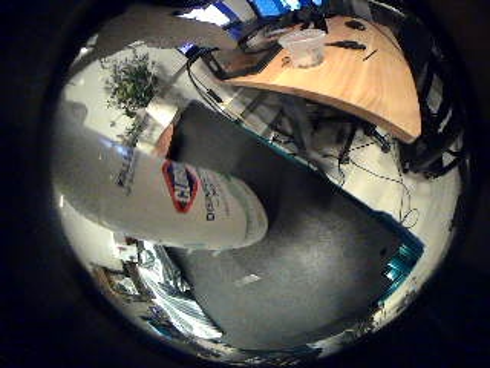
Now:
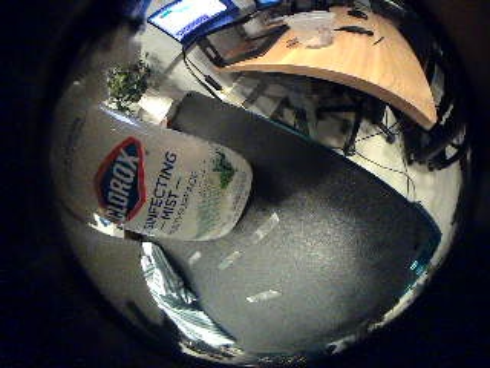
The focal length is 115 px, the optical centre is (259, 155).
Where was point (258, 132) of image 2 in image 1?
[248, 147]
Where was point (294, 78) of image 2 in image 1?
[288, 94]
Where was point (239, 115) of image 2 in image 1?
[234, 130]
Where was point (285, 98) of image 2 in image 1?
[283, 109]
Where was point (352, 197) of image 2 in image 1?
[316, 203]
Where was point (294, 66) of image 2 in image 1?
[285, 87]
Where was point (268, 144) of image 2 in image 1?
[255, 158]
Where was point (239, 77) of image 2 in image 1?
[239, 88]
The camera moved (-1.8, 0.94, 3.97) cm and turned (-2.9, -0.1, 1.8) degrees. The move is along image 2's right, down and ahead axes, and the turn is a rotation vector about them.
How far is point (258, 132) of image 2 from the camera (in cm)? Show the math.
Match in image 1: (248, 147)
Lens distortion: small
With the camera's turn undone = (248, 147) rotated by (2.9, 0.1, -1.8) degrees = (248, 141)
Parallax in x = 248 − 258 = -10 px
Pixels from centre = 248 − 259 = -11 px
Depth = (focal length × move right − pixels from centre × move ahead) / parallax = (115 × (-1.8) − (-11) × 3.97) / (-10) = (-207 − (-43.67)) / (-10) = -163.33 / (-10) = 16.3 cm
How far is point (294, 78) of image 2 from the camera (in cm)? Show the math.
Match in image 1: (288, 94)
Lens distortion: too large to triangulate
Depth by eye ≈ 32.2 cm
